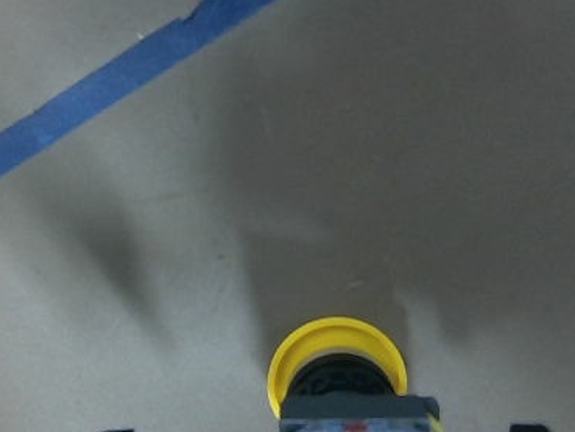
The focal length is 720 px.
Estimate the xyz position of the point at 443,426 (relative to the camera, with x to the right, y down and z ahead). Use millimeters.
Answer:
(45, 61, 212)

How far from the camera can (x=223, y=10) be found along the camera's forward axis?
0.187m

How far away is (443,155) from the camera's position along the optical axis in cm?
19.6

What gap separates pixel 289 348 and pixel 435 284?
4.4cm

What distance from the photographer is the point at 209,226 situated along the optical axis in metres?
0.199

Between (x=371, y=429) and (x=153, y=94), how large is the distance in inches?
3.99

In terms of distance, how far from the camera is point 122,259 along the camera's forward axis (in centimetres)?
20.0

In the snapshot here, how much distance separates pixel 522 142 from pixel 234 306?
0.297ft

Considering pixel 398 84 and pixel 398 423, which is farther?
pixel 398 84

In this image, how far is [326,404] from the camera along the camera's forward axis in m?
0.163

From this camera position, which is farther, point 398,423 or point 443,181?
point 443,181

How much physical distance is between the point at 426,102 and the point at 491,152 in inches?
0.88

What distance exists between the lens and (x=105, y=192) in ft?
0.644

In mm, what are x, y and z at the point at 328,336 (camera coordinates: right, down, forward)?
(11, 33, 200)

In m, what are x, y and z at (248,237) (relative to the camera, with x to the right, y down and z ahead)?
(-0.011, 0.006, 0.200)

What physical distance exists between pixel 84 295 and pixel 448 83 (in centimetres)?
11.5

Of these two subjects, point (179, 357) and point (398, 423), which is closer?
point (398, 423)

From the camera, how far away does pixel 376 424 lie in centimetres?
15.4

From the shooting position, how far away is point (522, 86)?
0.193m

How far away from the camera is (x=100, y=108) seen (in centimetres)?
19.2

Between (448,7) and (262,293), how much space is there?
9.2 centimetres
